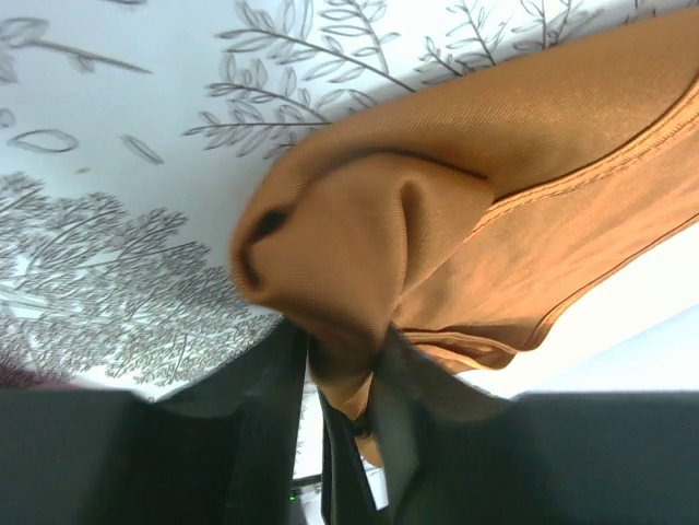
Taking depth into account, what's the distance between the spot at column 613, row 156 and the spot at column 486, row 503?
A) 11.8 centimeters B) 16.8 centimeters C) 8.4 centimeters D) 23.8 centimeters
A
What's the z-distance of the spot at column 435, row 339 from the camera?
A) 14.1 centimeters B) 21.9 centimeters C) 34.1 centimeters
B
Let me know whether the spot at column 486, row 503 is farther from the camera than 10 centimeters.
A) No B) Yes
A
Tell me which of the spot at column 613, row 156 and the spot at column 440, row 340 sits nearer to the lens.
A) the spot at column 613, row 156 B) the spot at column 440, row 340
A
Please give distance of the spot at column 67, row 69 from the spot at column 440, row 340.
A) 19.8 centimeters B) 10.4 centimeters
A
